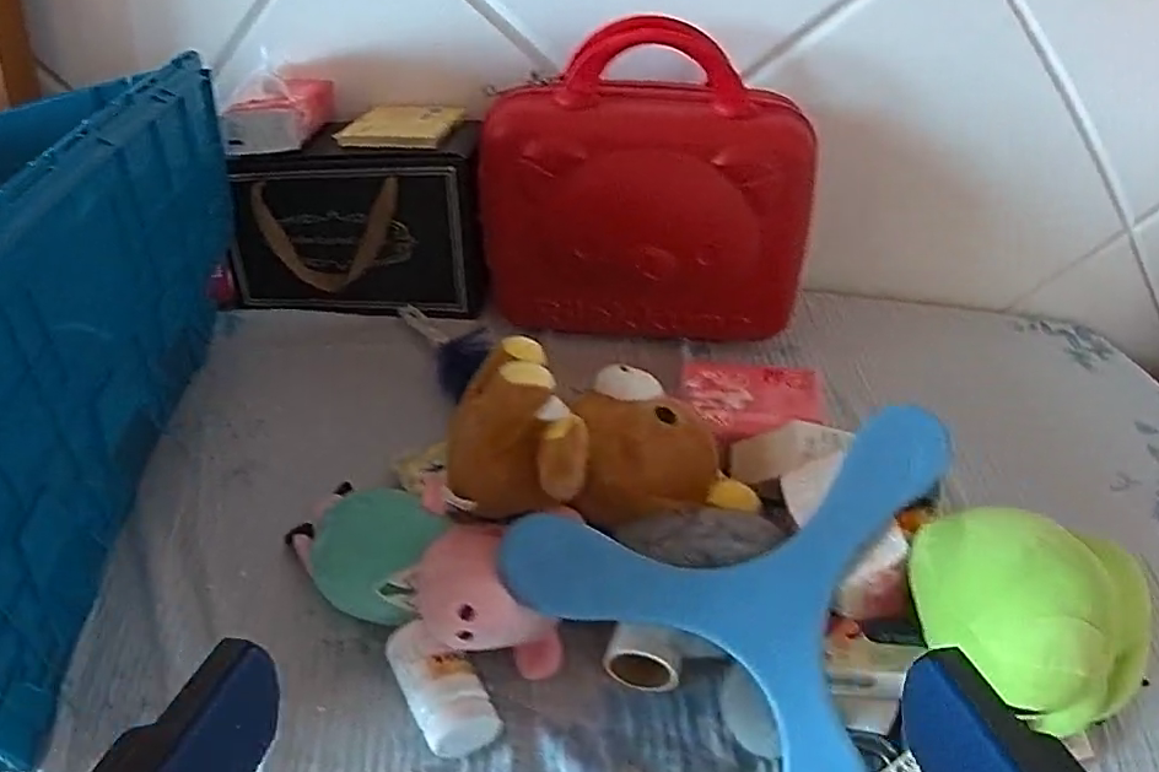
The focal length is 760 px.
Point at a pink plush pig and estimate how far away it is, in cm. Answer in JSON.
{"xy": [469, 603], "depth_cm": 38.6}
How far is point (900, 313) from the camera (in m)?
0.79
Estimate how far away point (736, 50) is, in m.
0.67
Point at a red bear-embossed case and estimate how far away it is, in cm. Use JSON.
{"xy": [653, 216], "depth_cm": 61.5}
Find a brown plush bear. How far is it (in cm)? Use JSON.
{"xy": [571, 449], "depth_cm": 41.2}
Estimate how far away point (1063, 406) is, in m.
0.68
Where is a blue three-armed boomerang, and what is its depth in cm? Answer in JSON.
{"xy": [758, 572], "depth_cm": 39.4}
